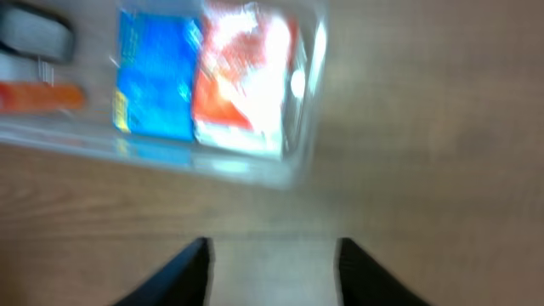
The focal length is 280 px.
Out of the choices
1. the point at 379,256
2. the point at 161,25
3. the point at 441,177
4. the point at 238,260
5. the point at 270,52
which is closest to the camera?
the point at 270,52

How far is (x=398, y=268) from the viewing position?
29.4cm

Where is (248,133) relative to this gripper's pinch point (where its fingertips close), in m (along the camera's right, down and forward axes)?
(-0.017, -0.051, 0.138)

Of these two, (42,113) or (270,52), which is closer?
(270,52)

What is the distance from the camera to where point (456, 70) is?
25.8 cm

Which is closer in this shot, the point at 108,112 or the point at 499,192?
the point at 499,192

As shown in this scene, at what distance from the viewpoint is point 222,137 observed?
241mm

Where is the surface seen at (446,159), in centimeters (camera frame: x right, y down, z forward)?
(17.6, 0.8, 27.1)

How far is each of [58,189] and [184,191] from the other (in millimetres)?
166

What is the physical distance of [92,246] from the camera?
13.59 inches

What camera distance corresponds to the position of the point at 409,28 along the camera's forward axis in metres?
0.26

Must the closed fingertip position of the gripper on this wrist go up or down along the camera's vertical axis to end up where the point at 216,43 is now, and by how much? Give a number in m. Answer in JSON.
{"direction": "up", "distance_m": 0.116}

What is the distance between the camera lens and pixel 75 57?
31.0 cm

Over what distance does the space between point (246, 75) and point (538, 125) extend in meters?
0.28

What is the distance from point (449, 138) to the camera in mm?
268

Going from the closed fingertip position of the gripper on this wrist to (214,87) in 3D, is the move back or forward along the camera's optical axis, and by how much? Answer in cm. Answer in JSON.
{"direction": "forward", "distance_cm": 11.8}

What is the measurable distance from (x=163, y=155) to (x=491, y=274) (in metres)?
0.37

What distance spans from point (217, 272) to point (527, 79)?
14.66 inches

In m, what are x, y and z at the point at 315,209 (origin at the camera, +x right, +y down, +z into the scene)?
(0.050, 0.062, 0.298)

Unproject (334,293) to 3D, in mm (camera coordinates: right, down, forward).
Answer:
(73, 160, 309)

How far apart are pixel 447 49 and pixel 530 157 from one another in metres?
0.13

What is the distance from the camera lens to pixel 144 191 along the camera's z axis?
323mm

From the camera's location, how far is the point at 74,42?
30.7cm

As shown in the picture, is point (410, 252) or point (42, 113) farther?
point (42, 113)

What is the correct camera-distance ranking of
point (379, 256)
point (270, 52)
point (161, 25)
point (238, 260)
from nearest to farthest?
point (270, 52) < point (161, 25) < point (379, 256) < point (238, 260)

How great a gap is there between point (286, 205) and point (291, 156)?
54 mm

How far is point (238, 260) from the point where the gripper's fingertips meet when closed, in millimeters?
245
